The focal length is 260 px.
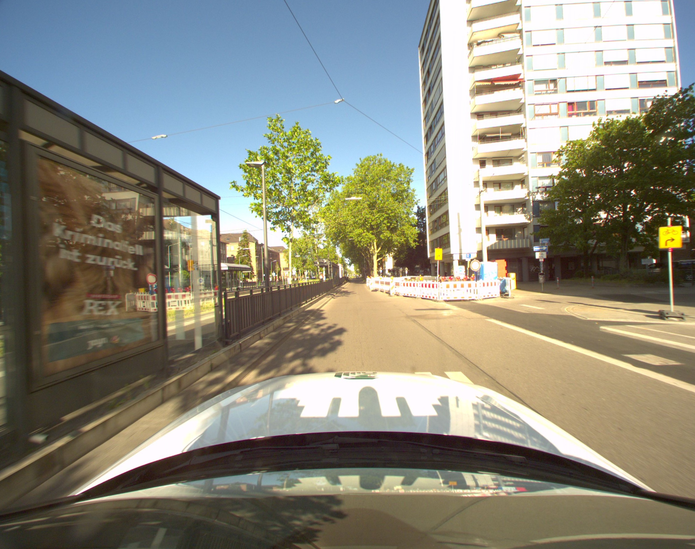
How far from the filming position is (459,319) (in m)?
8.61

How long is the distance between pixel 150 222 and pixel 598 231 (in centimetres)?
2868

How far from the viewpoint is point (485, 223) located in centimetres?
2936

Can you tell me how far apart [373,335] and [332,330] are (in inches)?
49.9

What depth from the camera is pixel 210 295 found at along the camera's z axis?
1593 cm

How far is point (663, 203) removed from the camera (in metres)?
19.2

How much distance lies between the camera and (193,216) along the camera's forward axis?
4.04 metres

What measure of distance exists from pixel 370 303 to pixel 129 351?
11.8 m

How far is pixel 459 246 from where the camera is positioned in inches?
1220

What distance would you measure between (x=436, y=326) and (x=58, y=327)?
735cm

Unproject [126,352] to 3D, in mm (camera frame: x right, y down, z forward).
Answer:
(-2346, 819, 2701)

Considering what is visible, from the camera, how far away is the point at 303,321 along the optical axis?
8.52 m

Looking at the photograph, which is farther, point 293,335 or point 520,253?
point 520,253

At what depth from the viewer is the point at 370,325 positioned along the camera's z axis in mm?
7928

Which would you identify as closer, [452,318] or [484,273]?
[452,318]

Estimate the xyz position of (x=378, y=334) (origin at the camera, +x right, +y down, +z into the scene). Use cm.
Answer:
(68, 155, 668)

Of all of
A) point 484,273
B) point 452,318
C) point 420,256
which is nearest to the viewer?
point 452,318

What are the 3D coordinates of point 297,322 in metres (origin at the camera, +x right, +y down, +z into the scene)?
(-1.70, 1.52, 8.07)

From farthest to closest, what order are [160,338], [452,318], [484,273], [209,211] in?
[484,273] → [452,318] → [209,211] → [160,338]

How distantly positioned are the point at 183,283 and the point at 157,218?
203ft

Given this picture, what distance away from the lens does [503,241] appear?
95.2ft

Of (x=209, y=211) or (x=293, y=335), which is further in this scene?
(x=293, y=335)

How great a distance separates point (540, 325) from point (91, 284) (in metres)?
9.38
